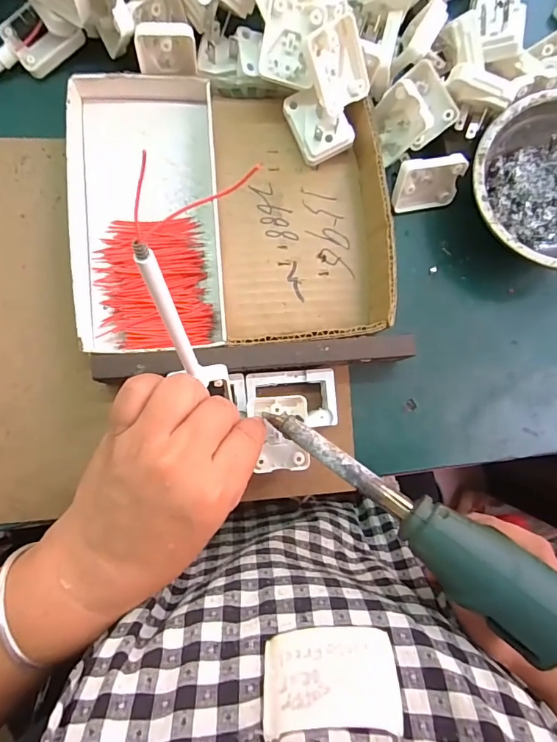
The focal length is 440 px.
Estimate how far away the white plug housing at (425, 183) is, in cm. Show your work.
Edge pixels: (394, 183), (464, 174)
Actual size ≈ 5.2 cm
Size in the image = √((464 − 394)² + (183 − 174)²) = 71 px
Distance = focal length × actual size ÷ size in the image = 440 × 5.2 ÷ 71 = 32.2 cm
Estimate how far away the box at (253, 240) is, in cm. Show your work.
Edge pixels: (68, 214), (391, 214)
Actual size ≈ 22.3 cm
Size in the image = 391 − 68 = 323 px
Distance = focal length × actual size ÷ size in the image = 440 × 22.3 ÷ 323 = 30.4 cm
